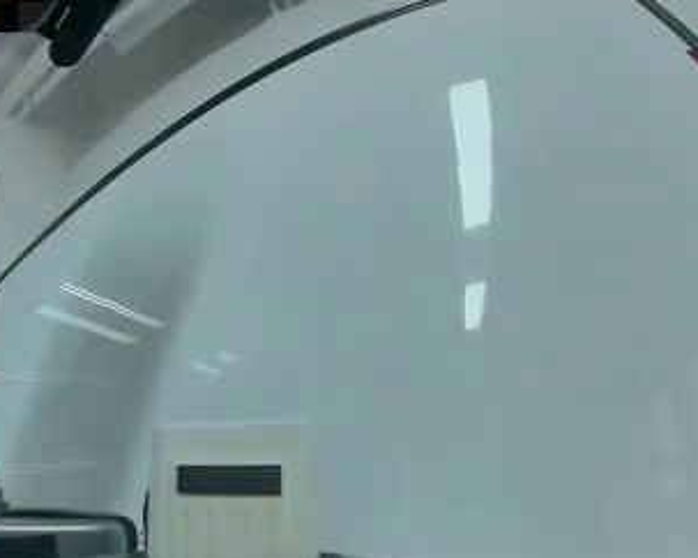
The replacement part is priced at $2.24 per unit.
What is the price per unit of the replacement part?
The replacement part costs $2.24 per unit.

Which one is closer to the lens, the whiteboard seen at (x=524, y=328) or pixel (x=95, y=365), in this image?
The whiteboard seen at (x=524, y=328).

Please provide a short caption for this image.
Pale box before a glossy panel

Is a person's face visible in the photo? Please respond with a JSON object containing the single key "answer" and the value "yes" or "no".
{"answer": "no"}

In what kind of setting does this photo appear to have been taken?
An indoor room

